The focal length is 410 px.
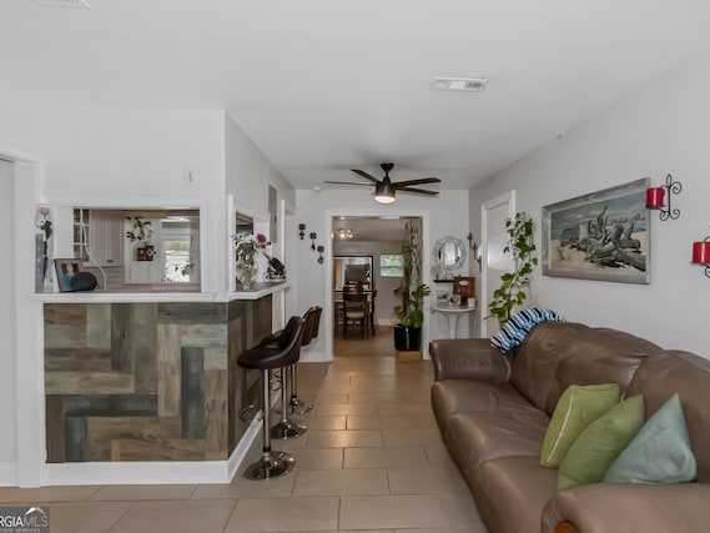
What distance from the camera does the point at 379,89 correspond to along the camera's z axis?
2.42m

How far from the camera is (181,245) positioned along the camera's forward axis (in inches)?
148

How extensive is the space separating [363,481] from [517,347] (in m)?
1.50

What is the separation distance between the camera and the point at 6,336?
2.70 meters

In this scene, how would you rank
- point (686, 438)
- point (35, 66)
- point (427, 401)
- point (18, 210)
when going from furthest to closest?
point (427, 401) > point (18, 210) > point (35, 66) > point (686, 438)

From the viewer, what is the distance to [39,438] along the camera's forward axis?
2.69 metres

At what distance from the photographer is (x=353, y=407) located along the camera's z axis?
393 centimetres

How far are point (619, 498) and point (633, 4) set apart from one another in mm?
1777

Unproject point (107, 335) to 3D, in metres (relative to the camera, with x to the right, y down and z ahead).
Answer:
(-1.59, 0.44, 2.70)

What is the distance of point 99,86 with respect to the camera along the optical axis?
244cm

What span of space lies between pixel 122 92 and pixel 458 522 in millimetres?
3134

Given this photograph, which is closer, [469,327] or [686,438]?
[686,438]

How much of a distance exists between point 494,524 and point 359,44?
219 cm

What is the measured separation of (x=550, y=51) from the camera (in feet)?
6.40

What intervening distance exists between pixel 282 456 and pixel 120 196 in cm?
208

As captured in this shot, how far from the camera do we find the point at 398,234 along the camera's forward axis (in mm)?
8714

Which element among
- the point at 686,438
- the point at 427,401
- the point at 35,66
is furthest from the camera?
the point at 427,401

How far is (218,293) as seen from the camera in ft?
8.90

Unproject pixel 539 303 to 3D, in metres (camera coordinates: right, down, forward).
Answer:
(1.68, 0.34, 3.67)

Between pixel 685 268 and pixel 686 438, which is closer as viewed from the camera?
pixel 686 438

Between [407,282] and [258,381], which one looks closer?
[258,381]

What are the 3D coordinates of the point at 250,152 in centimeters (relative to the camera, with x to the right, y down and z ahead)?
(-86, -94, 341)

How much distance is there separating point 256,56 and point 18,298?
7.03ft
